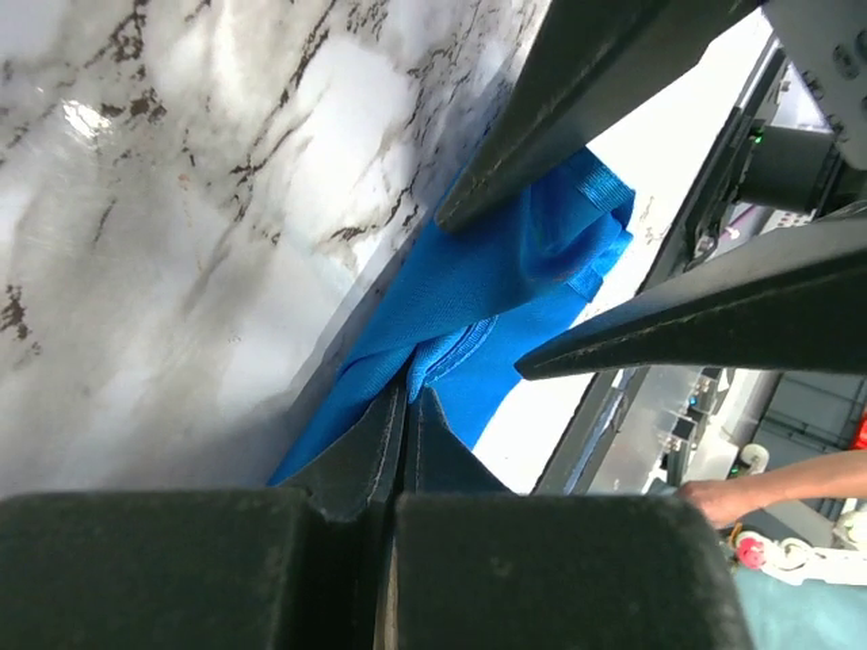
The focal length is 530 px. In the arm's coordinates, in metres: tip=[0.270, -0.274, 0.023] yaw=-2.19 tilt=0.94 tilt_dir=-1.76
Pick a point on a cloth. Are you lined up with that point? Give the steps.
Cloth: pixel (542, 259)
Where the gripper would land if lowered straight down: (389, 385)
Gap right in the picture ~ 0.035 m
Gap up in the picture ~ 0.035 m
Picture right, in the arm's axes = (cos(yaw), sin(yaw)) = (cos(-2.19), sin(-2.19)) = (-0.580, -0.814)
Picture up, in the arm's axes = (-sin(yaw), cos(yaw)) = (0.814, -0.580)
Move = gap right * picture right + gap up * picture up = 0.035 * (-0.580, -0.814) + 0.035 * (0.814, -0.580) = (0.008, -0.049) m
Target = tip + move = (0.270, -0.274) + (0.008, -0.049) = (0.278, -0.323) m
Distance to move = sqrt(0.008**2 + (-0.049)**2) = 0.050 m
Lined up (within 0.02 m)? 0.050 >= 0.02, so no
